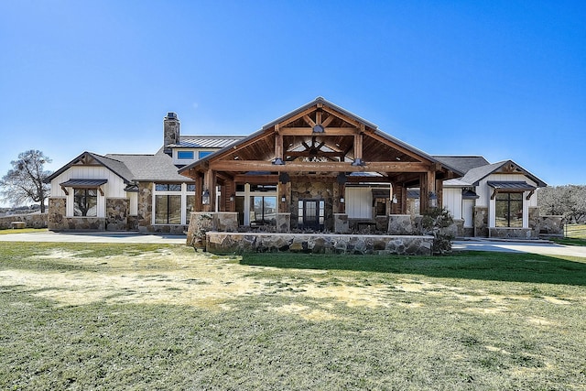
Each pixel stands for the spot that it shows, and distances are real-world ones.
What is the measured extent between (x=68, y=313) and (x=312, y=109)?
8845 millimetres

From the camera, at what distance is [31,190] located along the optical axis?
33.2 metres

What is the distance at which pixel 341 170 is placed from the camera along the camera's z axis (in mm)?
11266

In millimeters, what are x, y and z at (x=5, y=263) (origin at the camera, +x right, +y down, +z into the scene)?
(-7373, 1735, 8203)

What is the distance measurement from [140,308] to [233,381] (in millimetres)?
2539

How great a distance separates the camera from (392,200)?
52.3 ft

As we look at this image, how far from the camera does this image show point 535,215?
62.7 feet

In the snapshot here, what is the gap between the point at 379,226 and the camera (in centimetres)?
1906

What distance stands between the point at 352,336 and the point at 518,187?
19.4 meters

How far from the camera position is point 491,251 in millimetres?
11812

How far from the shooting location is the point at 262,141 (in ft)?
40.7

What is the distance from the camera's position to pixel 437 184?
12.7m

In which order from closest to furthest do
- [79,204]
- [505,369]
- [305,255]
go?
[505,369] → [305,255] → [79,204]

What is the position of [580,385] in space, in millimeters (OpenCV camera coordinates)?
(2350, 1555, 2615)

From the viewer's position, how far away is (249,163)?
36.8 feet

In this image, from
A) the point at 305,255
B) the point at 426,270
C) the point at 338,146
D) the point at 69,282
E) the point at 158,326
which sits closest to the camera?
the point at 158,326

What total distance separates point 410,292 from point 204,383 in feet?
13.7

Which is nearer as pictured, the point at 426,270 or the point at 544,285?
the point at 544,285

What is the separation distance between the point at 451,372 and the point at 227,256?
794 centimetres

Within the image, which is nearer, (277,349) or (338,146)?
(277,349)

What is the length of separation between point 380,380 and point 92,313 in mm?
3742

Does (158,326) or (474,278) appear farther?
(474,278)

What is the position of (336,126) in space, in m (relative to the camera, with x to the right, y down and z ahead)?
(1.67, -2.64, 12.32)
